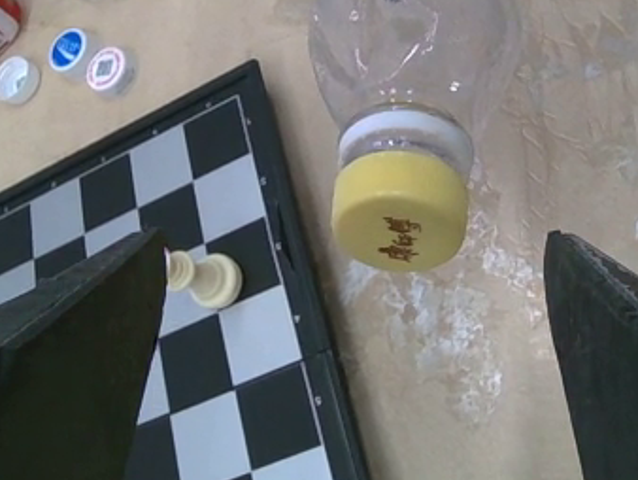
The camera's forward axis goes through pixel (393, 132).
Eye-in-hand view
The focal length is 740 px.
(1) Determine where the bottle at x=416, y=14 lies with respect to the gripper's fingertips, reporting x, y, z in cm with camera axes x right, y down, z forward.
Solution: 1.4, -5.3, 2.8
